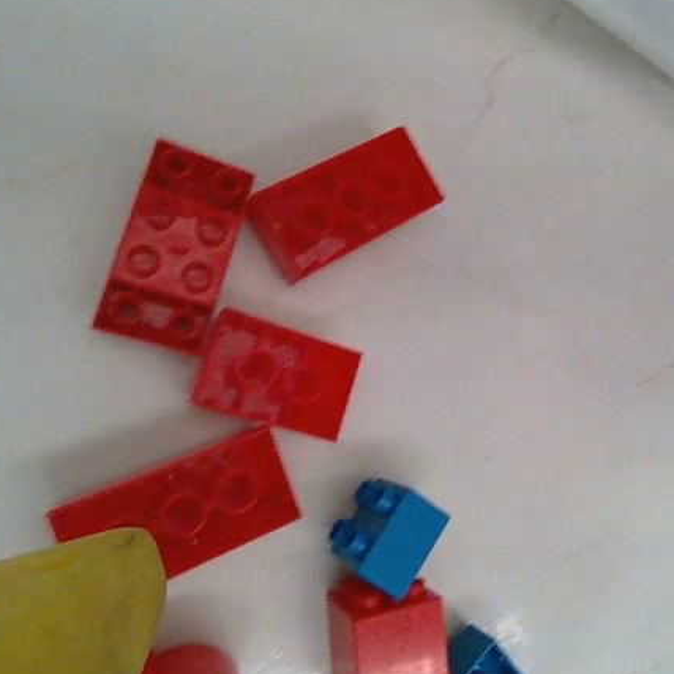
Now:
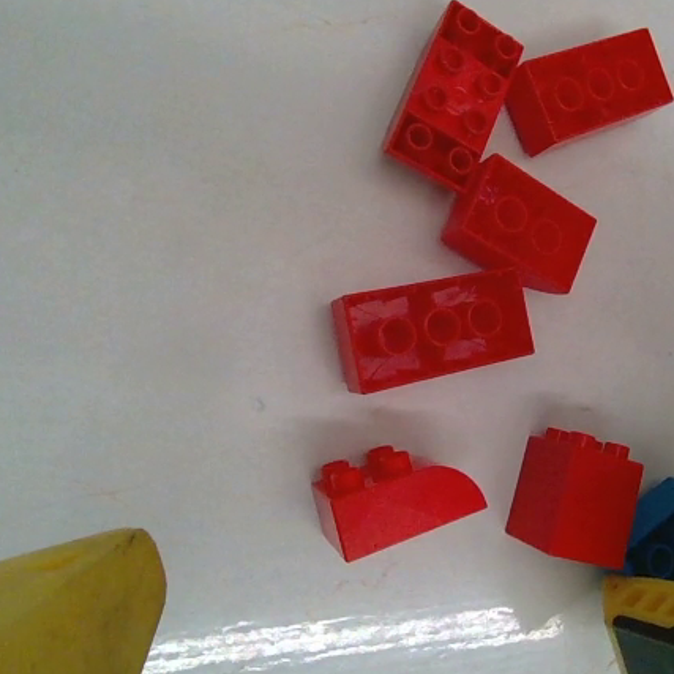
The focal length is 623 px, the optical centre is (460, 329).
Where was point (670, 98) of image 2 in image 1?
[439, 197]
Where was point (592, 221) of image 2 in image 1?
[356, 356]
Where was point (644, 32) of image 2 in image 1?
[400, 131]
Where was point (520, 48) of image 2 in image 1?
[248, 178]
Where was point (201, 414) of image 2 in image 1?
out of view
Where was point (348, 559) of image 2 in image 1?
out of view
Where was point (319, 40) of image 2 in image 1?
[7, 202]
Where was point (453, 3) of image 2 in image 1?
[159, 143]
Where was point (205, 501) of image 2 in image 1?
out of view
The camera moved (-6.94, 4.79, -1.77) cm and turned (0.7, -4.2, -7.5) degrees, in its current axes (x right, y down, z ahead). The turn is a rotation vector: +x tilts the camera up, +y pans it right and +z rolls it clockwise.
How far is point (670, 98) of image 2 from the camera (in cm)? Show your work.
In image 1: (439, 197)
Lens distortion: small
Corrected for the turn = (439, 197) rotated by (-0.7, 4.2, 7.5) degrees = (501, 206)
Parallax in x = 501 - 670 = -169 px
Pixels from centre = 501 - 460 = 41 px
Depth = (focal length × move right - pixels from centre × move ahead) / parallax = (623 × (-6.94) - 41 × (-1.77)) / (-169) = (-4323.62 - (-72.57)) / (-169) = -4251.05 / (-169) = 25.2 cm
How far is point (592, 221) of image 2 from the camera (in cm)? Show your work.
In image 1: (356, 356)
Lens distortion: small
Corrected for the turn = (356, 356) rotated by (-0.7, 4.2, 7.5) degrees = (399, 353)
Parallax in x = 399 - 592 = -193 px
Pixels from centre = 399 - 460 = -61 px
Depth = (focal length × move right - pixels from centre × move ahead) / parallax = (623 × (-6.94) - (-61) × (-1.77)) / (-193) = (-4323.62 - 107.97) / (-193) = -4431.59 / (-193) = 23.0 cm
